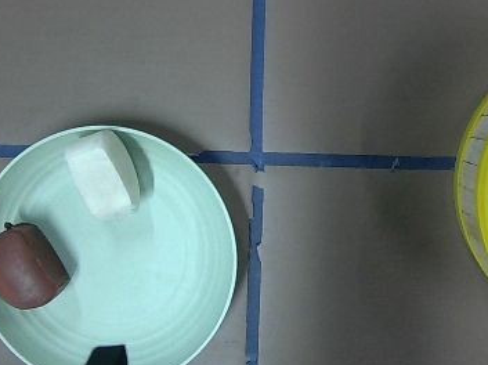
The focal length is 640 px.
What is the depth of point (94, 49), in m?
0.50
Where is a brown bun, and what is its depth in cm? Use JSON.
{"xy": [26, 266], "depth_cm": 47.0}
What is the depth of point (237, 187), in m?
0.50
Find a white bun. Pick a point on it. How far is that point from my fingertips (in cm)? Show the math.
Where the fingertips would meet: at (320, 360), depth ≈ 16.0 cm
White bun: at (104, 172), depth ≈ 46.8 cm
Forward = object depth − fingertip depth = 46.8 − 16.0 = 30.8 cm
Right of the fingertips ≈ -13.5 cm
Down from the fingertips ≈ -2.6 cm
Straight-line distance = √(forward² + right² + down²) = √(30.8² + (-13.5)² + (-2.6)²) = 33.7 cm
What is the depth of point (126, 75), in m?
0.50
